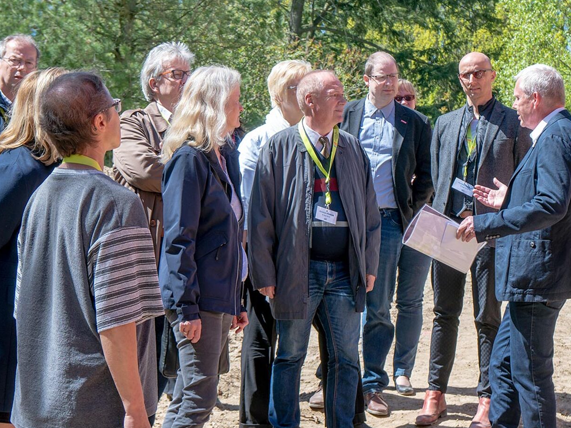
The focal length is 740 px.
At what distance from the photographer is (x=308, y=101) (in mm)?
4265

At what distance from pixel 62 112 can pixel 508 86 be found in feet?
83.8

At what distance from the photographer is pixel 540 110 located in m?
3.95

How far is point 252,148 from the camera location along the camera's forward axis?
16.2 ft

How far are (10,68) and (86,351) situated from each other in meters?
2.41

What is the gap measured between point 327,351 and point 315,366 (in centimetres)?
234

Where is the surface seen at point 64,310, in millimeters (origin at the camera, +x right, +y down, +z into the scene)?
(-664, 289, 2211)

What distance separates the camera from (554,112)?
3.94 metres

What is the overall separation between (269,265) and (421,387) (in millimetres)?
2446

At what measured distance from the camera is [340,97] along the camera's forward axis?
14.0 ft

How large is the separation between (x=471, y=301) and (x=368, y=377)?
181 inches

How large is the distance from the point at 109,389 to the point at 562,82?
2989 millimetres

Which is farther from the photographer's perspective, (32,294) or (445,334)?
(445,334)

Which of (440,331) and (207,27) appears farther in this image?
(207,27)

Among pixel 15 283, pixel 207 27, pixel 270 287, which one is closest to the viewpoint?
pixel 15 283

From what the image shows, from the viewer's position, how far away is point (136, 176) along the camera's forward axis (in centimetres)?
409

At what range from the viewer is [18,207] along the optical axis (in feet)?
9.11

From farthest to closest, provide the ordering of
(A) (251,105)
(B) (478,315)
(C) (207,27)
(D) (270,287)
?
(A) (251,105), (C) (207,27), (B) (478,315), (D) (270,287)

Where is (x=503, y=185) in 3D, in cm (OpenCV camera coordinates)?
(134, -18, 460)

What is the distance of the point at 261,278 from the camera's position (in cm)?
415

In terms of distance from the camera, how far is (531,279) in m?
3.81

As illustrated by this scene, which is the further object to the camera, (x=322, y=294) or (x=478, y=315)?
(x=478, y=315)

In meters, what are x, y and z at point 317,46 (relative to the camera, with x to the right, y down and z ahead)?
(0.80, -4.23, 18.80)
